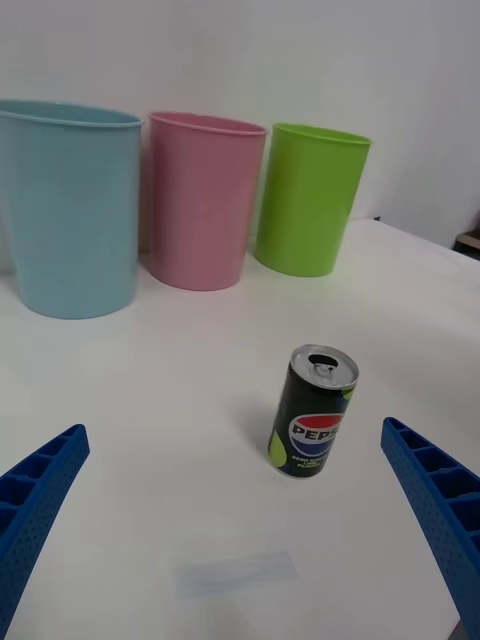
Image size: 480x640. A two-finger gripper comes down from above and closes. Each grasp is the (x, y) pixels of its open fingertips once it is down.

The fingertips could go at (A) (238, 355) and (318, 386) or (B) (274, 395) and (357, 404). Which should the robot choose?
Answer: B

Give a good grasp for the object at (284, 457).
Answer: [[272, 379], [361, 409]]

